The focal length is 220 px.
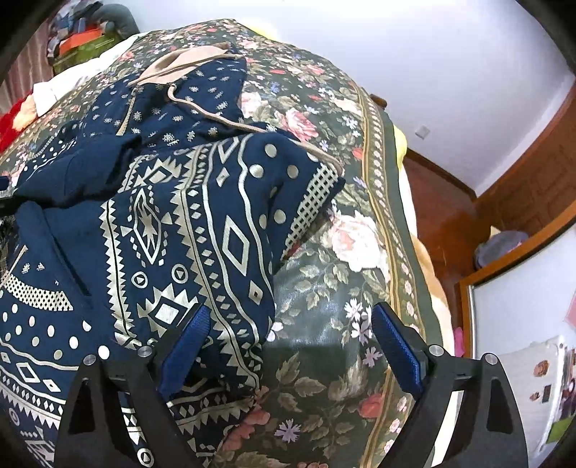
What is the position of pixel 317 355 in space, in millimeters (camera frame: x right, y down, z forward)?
(16, 67, 119)

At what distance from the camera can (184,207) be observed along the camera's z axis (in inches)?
4.55

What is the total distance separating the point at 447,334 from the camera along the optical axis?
0.559ft

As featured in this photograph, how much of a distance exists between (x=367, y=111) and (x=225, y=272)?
368mm

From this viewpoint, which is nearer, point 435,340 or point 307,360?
point 307,360

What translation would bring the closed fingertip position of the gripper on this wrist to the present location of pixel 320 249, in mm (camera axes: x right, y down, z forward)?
(20, -32, 23)

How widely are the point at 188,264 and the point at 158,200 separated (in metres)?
0.044

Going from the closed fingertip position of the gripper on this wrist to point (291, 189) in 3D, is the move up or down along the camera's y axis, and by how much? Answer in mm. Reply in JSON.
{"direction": "up", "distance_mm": 70}

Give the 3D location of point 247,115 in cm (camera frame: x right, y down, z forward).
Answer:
(-5.1, -15.0, 22.7)

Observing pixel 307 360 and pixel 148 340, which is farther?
pixel 307 360

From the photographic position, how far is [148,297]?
10.4cm

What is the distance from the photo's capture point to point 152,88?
6.22 inches

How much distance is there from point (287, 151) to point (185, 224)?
2.99 inches

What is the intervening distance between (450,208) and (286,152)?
1.702 metres

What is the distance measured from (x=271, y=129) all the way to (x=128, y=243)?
14.3 cm

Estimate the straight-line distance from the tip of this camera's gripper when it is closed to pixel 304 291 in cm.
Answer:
1.3

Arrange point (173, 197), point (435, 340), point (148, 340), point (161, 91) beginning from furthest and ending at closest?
point (161, 91) > point (435, 340) > point (173, 197) > point (148, 340)

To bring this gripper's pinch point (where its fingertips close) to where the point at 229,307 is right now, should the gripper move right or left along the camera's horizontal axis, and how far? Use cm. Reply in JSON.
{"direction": "left", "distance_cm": 3.3}

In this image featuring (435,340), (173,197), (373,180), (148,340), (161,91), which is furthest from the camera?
(373,180)

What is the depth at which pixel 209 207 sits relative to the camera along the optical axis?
0.117m

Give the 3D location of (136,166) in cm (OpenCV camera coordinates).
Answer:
(-12.3, -6.1, 13.7)

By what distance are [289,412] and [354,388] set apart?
42mm

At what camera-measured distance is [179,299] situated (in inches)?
4.25

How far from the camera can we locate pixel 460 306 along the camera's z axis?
35.20 inches

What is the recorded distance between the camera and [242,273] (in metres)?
0.116

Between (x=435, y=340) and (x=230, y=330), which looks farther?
(x=435, y=340)

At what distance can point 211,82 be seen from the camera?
20.3cm
